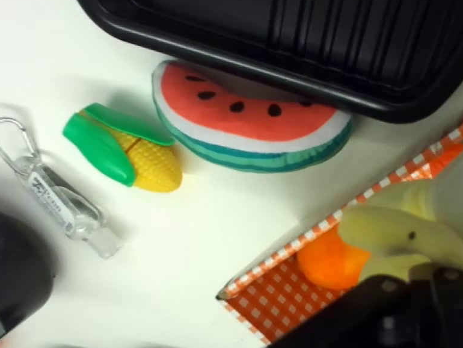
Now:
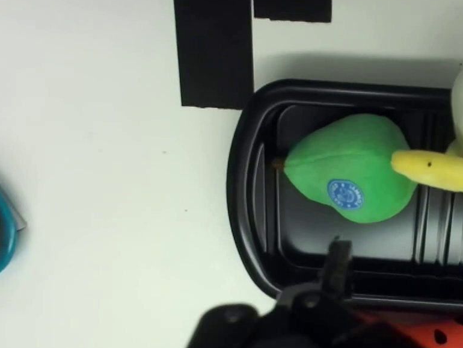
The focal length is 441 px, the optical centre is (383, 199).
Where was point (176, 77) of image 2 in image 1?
out of view
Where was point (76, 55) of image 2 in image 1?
out of view
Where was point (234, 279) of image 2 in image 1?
[70, 8]
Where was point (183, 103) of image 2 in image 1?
out of view
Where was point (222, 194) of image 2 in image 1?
out of view
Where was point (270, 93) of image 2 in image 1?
out of view
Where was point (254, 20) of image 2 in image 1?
out of view
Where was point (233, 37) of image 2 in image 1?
out of view
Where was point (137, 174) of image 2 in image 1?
out of view
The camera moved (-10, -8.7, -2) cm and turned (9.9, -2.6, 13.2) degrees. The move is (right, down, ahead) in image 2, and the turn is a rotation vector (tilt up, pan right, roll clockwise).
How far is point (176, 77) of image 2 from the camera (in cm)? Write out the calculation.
Match in image 1: out of view, so can't triangulate
Depth by eye: about 29.7 cm
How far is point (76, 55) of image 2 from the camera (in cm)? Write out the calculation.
Match in image 1: out of view, so can't triangulate
Depth by eye: about 29.5 cm
